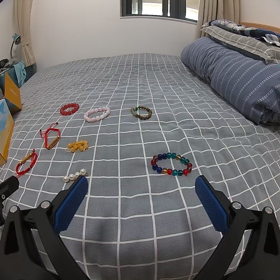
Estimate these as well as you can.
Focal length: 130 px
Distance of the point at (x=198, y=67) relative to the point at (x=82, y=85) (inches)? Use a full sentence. As the crow flies, the point at (x=82, y=85) to the point at (x=198, y=67) is 26.1 inches.
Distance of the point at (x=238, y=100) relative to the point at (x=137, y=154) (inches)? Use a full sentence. As the crow flies, the point at (x=137, y=154) to the point at (x=238, y=100) is 15.2 inches.
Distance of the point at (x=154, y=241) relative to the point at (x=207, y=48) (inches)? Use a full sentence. As the crow flies, the point at (x=207, y=48) to the point at (x=154, y=241) is 33.1 inches.
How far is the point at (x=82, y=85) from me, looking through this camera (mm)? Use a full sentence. The point at (x=82, y=85) appears at a camera distance of 605 millimeters.
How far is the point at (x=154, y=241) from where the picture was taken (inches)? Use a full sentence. The camera is separated from the point at (x=154, y=241) by 5.2 inches.
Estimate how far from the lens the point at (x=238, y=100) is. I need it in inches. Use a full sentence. Looking through the camera, the point at (x=238, y=100) is about 13.6 inches away.
